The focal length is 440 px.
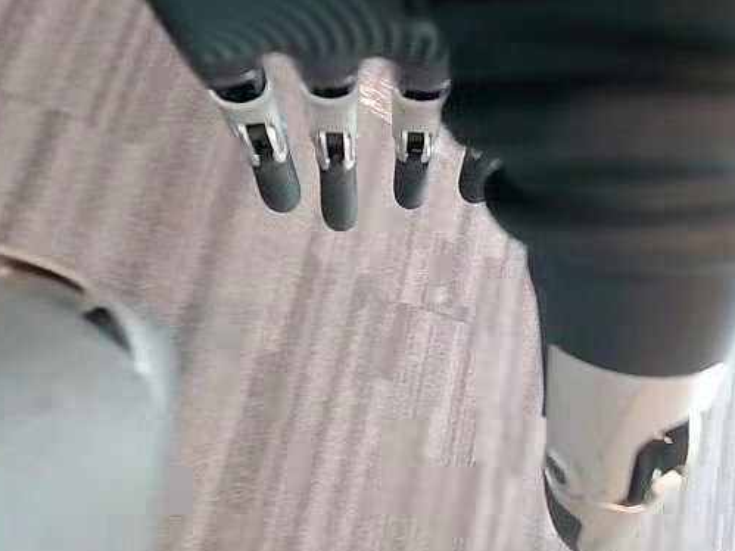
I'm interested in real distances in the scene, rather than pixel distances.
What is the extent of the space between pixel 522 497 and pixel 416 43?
37.65 inches

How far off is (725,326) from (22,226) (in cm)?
61.9

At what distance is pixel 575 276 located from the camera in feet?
0.20

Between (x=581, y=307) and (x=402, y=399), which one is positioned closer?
(x=581, y=307)

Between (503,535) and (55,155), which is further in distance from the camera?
(503,535)

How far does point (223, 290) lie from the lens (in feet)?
1.98

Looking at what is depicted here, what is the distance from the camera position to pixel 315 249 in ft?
2.22

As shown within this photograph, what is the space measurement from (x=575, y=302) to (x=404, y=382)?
695 millimetres

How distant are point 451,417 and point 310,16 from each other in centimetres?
78.4

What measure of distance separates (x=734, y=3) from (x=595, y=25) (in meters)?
0.01

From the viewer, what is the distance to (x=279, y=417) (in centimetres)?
62.3

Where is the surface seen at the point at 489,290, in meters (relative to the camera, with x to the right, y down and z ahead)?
(0.237, 0.030, 0.848)

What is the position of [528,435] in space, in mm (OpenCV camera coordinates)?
(326, 324, 862)

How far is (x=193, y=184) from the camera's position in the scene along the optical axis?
0.60 m

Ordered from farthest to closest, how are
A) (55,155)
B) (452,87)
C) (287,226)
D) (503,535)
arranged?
(503,535), (287,226), (55,155), (452,87)

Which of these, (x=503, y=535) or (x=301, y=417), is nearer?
(x=301, y=417)

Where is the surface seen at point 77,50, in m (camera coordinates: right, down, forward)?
(-0.330, -0.254, 0.556)

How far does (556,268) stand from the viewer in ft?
0.21

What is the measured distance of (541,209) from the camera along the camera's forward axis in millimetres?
60

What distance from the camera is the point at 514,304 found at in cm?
87.9

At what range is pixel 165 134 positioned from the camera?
0.59 meters

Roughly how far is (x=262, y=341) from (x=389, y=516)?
0.36m

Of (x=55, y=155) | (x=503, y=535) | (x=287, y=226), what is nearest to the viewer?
(x=55, y=155)
